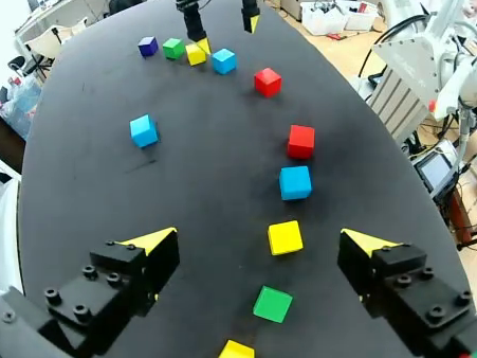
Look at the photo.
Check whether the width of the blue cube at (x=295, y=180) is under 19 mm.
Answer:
nope
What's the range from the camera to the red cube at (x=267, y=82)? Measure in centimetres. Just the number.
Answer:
32.1
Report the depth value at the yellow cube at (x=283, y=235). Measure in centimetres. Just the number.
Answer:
21.4
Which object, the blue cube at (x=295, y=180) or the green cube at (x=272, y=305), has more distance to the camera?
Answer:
blue cube
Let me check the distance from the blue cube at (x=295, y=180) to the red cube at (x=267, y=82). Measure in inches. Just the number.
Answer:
6.2
